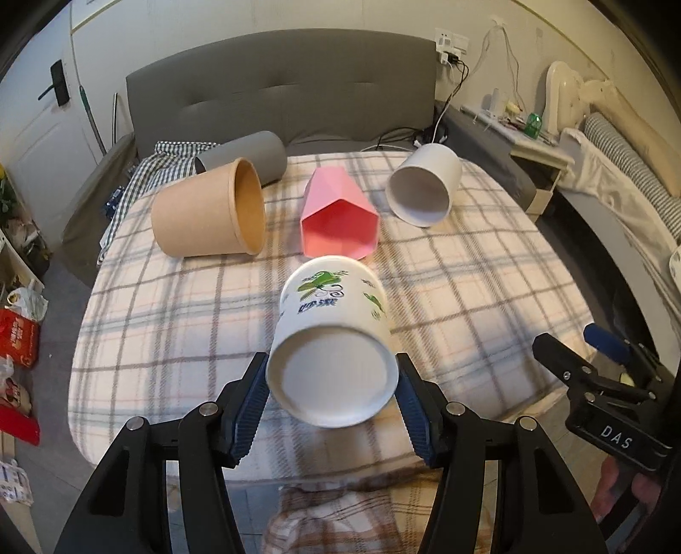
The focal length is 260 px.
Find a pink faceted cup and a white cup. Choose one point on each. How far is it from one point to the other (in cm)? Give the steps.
Pink faceted cup: at (340, 217), depth ≈ 23.6 cm
White cup: at (425, 183), depth ≈ 24.2 cm
Offset across the image ≈ 9.9 cm
Depth offset = 24.2 - 23.6 = 0.6 cm
Distance = √(offset across the image² + depth offset²) = √(9.9² + 0.6²) = 9.9 cm
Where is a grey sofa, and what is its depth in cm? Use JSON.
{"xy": [281, 85], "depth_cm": 65.8}
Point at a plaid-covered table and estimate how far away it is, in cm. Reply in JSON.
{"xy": [447, 290], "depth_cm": 21.6}
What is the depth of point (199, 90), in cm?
60.4
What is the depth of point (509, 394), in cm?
15.9
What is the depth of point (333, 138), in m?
0.829
